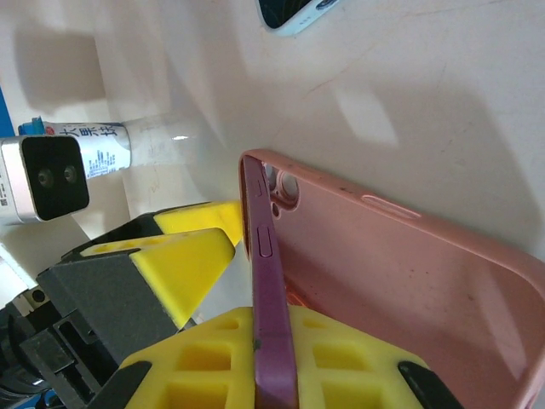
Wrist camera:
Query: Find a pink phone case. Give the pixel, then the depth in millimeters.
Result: (409, 281), 114 mm
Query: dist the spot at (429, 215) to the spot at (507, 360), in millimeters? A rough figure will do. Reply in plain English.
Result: Straight line: 45 mm.
